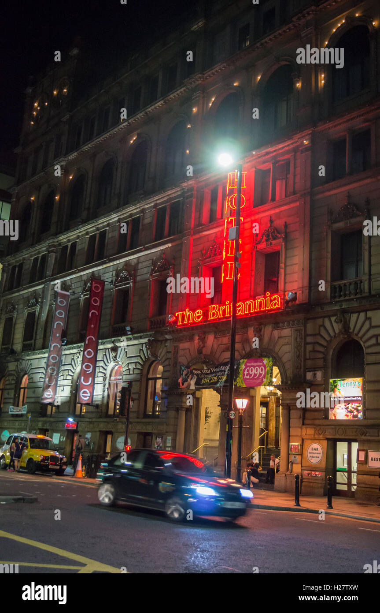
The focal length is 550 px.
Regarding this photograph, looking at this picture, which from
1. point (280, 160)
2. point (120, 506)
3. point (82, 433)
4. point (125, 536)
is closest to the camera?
point (125, 536)

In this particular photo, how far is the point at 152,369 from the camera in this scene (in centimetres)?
3475

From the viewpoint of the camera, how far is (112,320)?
38375mm

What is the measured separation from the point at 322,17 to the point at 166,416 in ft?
75.7

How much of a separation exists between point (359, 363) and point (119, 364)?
1793cm

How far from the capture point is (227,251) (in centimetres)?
2934

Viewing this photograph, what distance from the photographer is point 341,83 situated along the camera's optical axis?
28.0m

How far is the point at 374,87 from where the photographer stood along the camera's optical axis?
25875 mm

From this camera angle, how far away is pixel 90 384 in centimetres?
3788

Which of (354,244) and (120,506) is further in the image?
(354,244)

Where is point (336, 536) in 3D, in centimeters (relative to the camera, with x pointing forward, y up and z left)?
(1230, -511, -325)

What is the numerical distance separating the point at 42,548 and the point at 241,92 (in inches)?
1181

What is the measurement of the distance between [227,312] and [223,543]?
19236 mm

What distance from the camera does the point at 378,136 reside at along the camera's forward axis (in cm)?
2534

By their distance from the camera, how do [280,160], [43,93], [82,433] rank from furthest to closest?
1. [43,93]
2. [82,433]
3. [280,160]

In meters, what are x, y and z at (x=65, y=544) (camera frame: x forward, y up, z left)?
(9.25, -3.97, 2.08)

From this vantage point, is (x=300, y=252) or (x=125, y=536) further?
(x=300, y=252)

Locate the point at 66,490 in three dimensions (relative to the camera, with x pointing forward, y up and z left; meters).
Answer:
(19.98, -6.62, 4.46)

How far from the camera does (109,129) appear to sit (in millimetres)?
42969

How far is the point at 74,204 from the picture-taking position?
47250 millimetres

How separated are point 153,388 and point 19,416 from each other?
16.7 m

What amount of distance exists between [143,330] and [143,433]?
642 cm

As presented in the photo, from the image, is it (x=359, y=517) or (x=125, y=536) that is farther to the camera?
(x=359, y=517)
